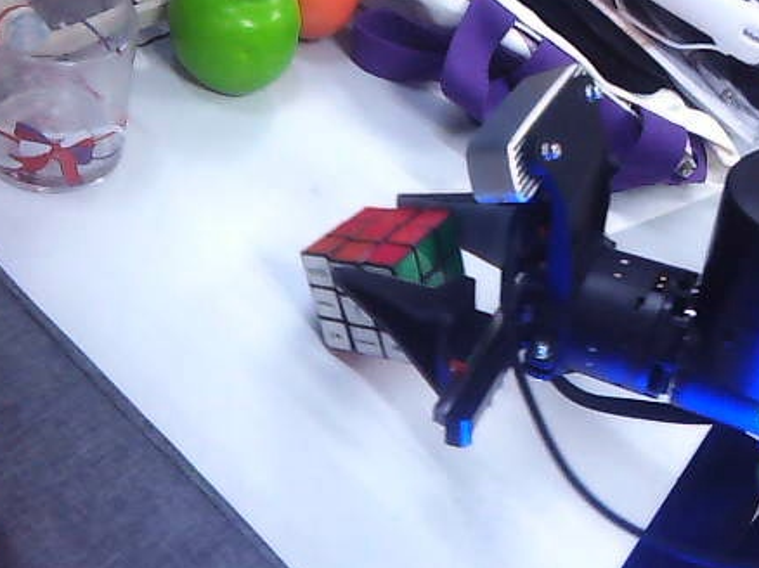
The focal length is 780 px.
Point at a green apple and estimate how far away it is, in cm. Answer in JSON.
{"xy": [236, 21], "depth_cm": 46.2}
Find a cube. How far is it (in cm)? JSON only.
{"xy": [409, 245], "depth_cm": 36.7}
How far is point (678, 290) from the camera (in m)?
0.313
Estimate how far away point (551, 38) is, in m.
0.541
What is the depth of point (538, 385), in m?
0.446
